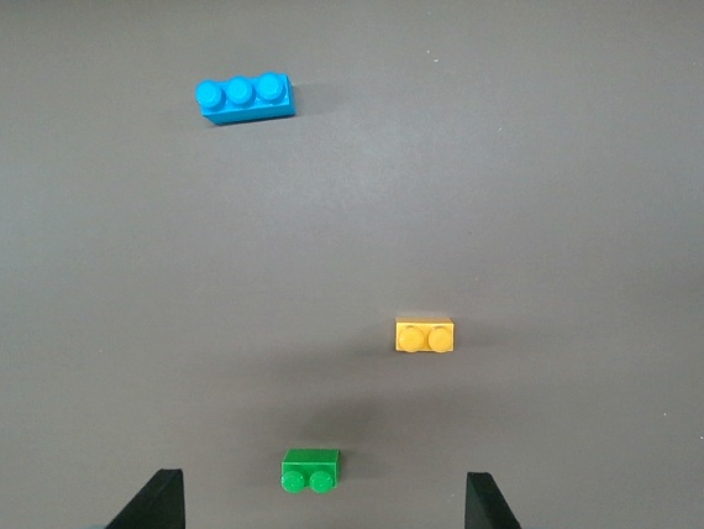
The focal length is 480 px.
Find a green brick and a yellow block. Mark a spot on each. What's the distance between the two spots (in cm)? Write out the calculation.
Green brick: pixel (313, 469), depth ≈ 54.4 cm
Yellow block: pixel (423, 334), depth ≈ 51.3 cm
Difference across the image ≈ 19.7 cm
Depth difference = 54.4 − 51.3 = 3.1 cm
Straight-line distance = √(difference across the image² + depth difference²) = √(19.7² + 3.1²) = 19.9 cm
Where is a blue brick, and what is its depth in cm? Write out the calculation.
Pixel: (263, 98)
Opposite edges: (199, 104), (291, 93)
Size in pixels = √((291 − 199)² + (104 − 93)²) = 93 px
Real size ≈ 9.3 cm
Depth = focal length × real size ÷ size in pixels = 480 × 9.3 ÷ 93 = 48.0 cm
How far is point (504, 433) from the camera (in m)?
0.57
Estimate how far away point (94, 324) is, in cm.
57.0
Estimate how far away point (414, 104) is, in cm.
52.1
